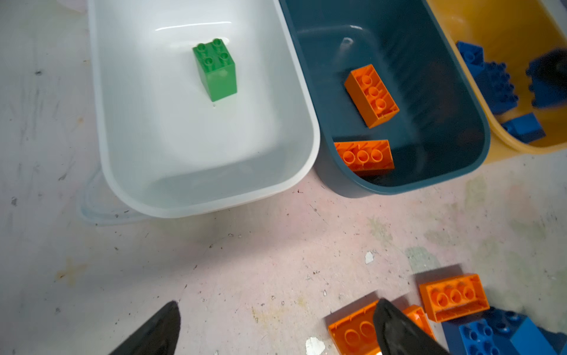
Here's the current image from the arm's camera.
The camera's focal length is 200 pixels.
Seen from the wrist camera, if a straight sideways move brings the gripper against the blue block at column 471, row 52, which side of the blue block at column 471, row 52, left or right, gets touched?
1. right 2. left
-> 2. left
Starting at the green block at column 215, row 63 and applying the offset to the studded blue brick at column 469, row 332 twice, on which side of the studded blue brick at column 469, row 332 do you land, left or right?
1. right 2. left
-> 1. right
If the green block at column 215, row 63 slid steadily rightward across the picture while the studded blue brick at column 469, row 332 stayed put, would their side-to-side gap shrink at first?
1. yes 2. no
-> 1. yes
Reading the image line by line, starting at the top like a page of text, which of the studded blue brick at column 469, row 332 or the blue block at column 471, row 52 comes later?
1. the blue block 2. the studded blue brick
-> 2. the studded blue brick
